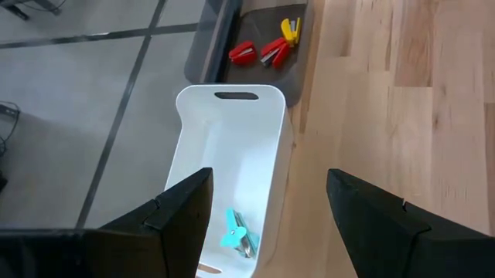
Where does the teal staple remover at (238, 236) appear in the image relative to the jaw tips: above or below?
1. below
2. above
1

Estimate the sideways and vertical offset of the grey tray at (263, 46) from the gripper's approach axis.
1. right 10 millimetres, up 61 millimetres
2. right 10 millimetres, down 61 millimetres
1

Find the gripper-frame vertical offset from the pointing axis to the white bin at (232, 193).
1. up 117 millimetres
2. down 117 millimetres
2

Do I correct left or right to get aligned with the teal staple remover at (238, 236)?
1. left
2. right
1

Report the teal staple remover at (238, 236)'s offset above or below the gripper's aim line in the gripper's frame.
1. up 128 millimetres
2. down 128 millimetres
2

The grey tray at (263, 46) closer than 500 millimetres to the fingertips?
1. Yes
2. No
1

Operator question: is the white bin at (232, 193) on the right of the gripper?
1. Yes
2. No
2

